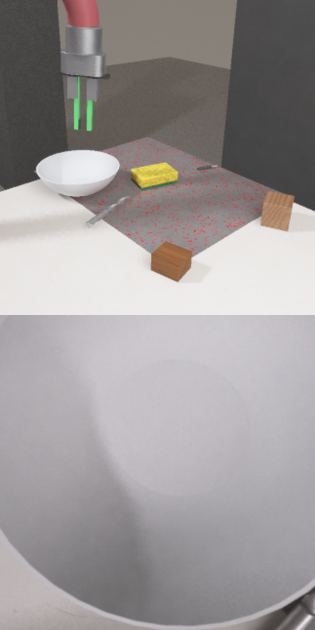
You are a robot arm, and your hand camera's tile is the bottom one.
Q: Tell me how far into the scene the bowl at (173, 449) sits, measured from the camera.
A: about 25 cm
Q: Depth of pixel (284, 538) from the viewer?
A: about 23 cm
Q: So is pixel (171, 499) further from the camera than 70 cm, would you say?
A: no
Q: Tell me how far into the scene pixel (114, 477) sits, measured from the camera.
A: about 26 cm
